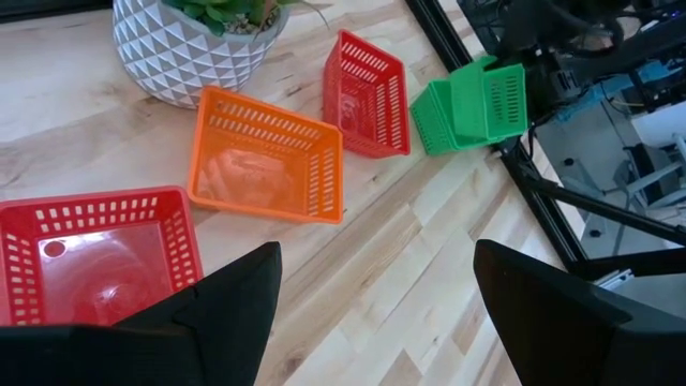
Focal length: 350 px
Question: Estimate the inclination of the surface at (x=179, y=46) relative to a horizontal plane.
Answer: 89 deg

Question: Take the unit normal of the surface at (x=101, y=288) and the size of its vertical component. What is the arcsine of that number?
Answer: 89 deg

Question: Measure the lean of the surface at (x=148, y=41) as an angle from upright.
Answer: 0 deg

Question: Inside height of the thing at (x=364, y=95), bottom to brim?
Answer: 55 millimetres

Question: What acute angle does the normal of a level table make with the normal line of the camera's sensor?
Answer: 39 deg

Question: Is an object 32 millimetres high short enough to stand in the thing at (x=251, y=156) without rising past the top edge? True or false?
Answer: true

